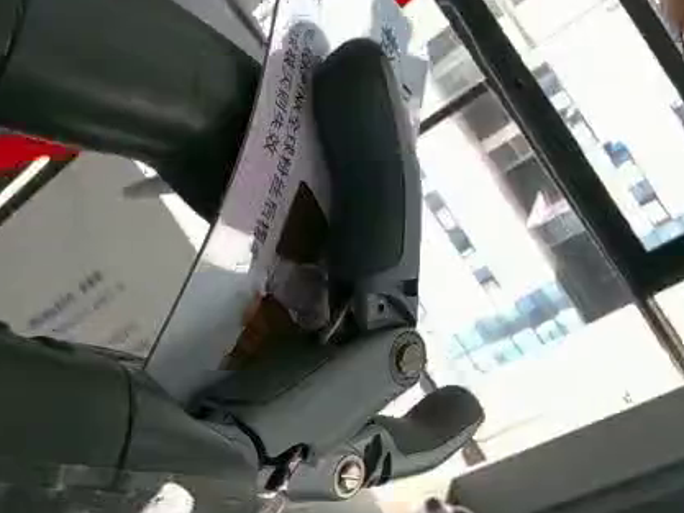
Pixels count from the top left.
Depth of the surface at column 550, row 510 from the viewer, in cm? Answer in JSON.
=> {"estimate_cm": 363.1}
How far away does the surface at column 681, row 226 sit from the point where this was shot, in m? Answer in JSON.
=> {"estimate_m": 3.315}
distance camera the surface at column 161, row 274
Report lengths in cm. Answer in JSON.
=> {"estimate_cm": 339.8}
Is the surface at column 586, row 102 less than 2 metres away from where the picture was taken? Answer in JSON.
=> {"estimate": false}
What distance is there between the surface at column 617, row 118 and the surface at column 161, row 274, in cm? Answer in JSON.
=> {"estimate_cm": 229.5}
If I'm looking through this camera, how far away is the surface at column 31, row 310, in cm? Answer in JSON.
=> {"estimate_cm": 371.9}
